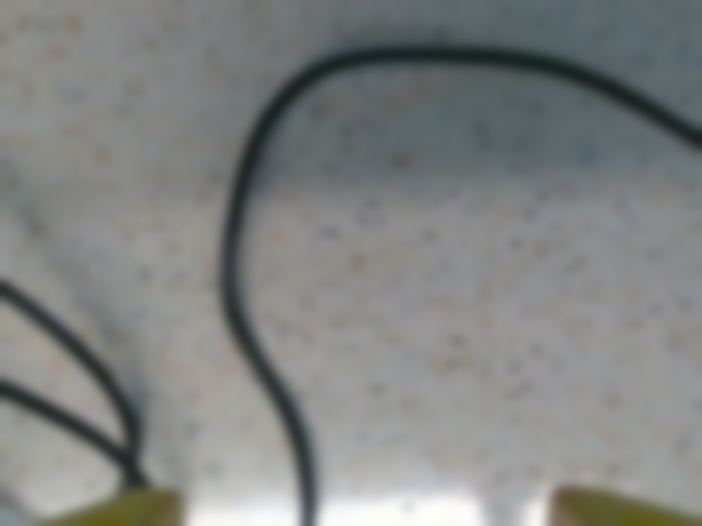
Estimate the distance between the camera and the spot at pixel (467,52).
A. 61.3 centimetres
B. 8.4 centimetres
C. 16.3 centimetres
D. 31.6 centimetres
C.
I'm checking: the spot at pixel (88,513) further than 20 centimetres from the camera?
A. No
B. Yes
A.
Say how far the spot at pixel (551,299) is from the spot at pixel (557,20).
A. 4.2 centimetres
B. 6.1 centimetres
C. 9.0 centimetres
B.
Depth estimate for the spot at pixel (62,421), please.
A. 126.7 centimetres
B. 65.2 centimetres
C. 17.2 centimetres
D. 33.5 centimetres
C.
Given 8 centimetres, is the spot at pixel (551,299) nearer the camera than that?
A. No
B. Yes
A.
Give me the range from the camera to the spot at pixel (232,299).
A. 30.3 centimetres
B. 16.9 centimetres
B.
